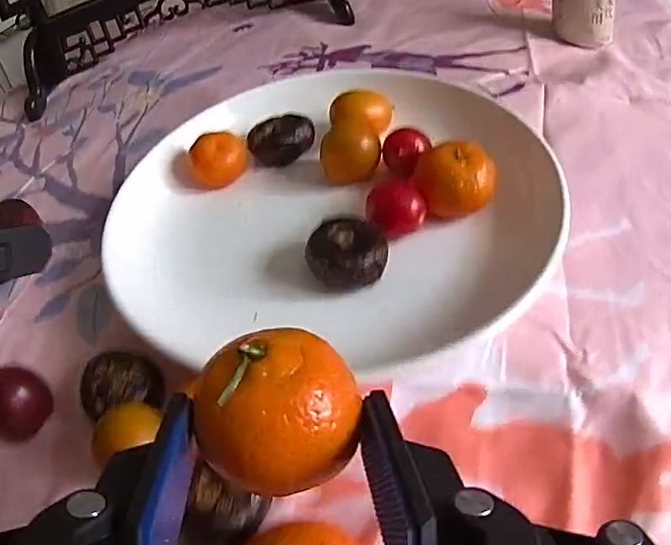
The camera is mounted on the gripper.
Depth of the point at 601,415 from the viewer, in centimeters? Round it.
Roughly 19 centimeters.
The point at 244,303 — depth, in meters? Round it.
That's 0.26 meters.
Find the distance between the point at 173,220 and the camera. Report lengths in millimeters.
About 307 millimeters from the camera.
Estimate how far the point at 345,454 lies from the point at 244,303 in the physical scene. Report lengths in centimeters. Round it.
Estimated: 16 centimeters.
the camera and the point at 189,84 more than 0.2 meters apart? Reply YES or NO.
YES
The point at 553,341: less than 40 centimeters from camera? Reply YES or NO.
YES
